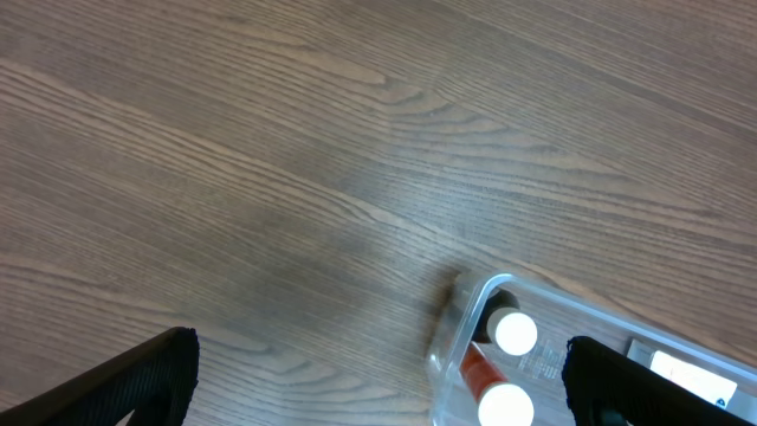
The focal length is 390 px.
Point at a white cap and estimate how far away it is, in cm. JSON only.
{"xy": [505, 406], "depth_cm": 23.7}
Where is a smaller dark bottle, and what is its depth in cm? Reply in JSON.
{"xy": [505, 327], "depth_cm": 26.3}
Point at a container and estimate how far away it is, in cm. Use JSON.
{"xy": [565, 317], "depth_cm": 38.3}
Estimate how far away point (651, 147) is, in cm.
39.2
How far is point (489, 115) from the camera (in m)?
0.382
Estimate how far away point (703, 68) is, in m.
0.398
